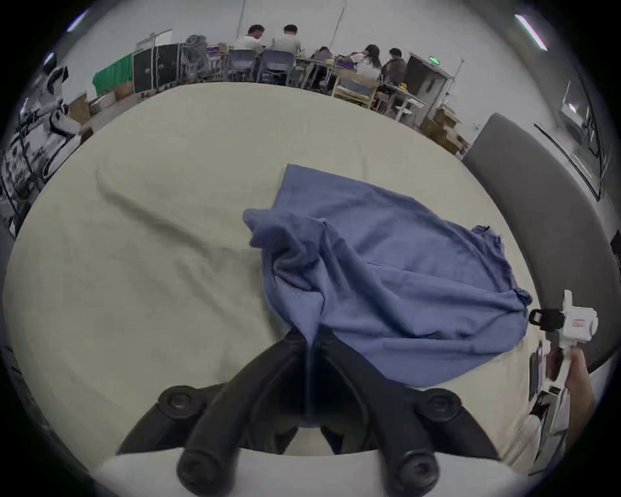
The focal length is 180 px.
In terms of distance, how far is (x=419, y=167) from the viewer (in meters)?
0.447

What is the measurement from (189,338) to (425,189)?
0.504 m

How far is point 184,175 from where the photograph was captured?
8.64 inches

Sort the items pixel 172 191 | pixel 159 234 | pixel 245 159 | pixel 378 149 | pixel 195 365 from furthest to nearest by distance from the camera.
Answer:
pixel 378 149 > pixel 245 159 > pixel 172 191 > pixel 159 234 > pixel 195 365

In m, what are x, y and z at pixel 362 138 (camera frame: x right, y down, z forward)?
(0.144, -0.314, 0.445)

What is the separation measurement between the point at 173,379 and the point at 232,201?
20.5 cm

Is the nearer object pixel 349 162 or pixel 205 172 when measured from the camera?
pixel 205 172

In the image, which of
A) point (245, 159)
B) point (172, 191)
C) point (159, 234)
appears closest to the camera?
point (159, 234)

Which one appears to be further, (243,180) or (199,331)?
(243,180)

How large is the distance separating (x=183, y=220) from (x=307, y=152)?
247 millimetres

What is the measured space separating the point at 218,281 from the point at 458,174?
935 millimetres

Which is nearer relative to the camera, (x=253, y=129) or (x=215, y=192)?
(x=215, y=192)

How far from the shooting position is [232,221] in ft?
0.644

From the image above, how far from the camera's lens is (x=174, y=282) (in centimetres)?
14.6

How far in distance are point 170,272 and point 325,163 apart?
0.290 meters

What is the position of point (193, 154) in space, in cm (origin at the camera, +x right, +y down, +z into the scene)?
(-20.4, -16.4, 25.0)

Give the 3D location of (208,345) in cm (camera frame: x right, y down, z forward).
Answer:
(-8.8, 8.2, 12.9)

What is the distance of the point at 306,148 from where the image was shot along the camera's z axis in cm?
32.8

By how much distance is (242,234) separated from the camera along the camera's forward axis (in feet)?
0.629

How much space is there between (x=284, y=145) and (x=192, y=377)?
377 millimetres

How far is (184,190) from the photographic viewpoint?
204 mm

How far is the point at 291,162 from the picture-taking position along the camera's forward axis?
286 millimetres

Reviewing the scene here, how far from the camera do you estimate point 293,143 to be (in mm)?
328
